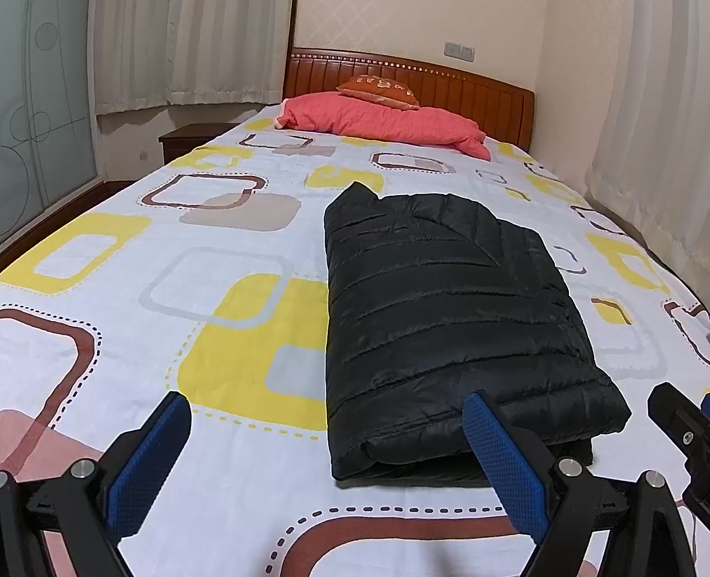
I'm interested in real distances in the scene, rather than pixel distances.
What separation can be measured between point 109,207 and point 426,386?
2.194ft

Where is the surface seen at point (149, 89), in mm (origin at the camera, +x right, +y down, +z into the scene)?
(-1198, -1219, 1562)

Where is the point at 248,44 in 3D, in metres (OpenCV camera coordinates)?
(-0.531, -1.300, 1.442)

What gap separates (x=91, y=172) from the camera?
182.5 centimetres

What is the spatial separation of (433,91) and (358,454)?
183.3 centimetres

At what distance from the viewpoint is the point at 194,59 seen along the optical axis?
4.713ft

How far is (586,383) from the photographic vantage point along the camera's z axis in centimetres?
22.0

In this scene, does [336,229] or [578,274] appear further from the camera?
[578,274]

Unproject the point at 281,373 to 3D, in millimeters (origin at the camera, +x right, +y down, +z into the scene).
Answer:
(-66, 77, 305)

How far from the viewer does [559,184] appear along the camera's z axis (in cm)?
121.0

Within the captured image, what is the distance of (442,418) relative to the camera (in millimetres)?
209

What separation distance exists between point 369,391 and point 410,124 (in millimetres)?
1285

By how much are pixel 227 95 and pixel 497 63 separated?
1.495 meters

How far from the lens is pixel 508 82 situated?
5.096 feet

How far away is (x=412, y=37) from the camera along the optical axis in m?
1.482

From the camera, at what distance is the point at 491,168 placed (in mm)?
1169

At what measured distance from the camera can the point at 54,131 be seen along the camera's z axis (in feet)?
4.381

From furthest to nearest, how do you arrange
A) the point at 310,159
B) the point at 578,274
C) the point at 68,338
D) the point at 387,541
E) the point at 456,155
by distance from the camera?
the point at 456,155 → the point at 310,159 → the point at 578,274 → the point at 68,338 → the point at 387,541

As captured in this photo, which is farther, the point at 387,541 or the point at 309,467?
the point at 309,467

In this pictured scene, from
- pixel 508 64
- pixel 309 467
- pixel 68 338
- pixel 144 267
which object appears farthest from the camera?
pixel 508 64

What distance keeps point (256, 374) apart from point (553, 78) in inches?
74.31

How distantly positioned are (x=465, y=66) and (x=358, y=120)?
841 millimetres

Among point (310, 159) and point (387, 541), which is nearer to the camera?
point (387, 541)
